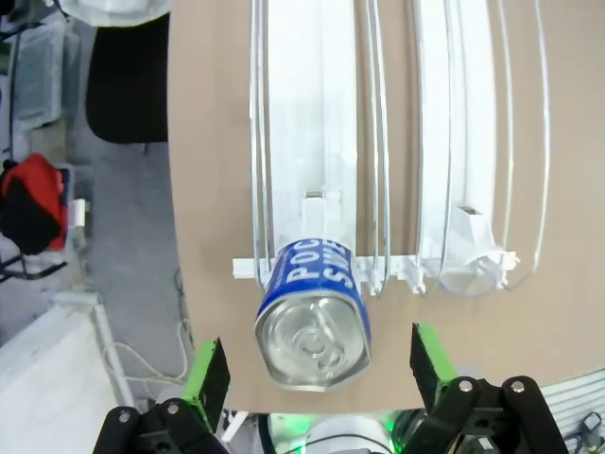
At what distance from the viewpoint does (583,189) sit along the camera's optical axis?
25.4cm

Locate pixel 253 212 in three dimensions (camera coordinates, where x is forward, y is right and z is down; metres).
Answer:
(0.264, -0.044, -0.025)

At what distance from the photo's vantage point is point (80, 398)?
45.70 inches

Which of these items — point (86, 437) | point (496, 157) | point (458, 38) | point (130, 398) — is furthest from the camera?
point (130, 398)

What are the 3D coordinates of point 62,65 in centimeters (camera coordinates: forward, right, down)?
(90.1, -91.0, -65.8)

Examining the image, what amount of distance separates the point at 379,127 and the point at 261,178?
99 millimetres

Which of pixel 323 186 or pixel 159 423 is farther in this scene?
pixel 323 186

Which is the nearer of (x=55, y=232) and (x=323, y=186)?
(x=323, y=186)

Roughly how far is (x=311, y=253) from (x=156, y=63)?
0.747 metres

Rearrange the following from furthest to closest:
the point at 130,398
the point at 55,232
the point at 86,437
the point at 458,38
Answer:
the point at 130,398
the point at 86,437
the point at 55,232
the point at 458,38

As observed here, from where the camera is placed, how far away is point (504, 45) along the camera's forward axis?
8.75 inches

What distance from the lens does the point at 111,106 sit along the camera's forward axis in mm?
698

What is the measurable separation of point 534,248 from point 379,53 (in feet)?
0.723

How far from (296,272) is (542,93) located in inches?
10.59

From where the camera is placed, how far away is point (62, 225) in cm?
105.1

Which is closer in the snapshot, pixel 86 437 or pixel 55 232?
pixel 55 232

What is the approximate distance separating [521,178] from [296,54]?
21.3 centimetres

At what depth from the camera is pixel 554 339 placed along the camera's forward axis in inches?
11.85

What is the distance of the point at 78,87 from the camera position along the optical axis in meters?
1.076

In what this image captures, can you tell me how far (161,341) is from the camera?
4.508 ft

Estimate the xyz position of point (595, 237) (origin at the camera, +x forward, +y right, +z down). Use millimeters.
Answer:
(268, 297, -7)

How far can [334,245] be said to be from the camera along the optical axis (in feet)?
0.607

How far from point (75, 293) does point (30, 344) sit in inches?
13.93
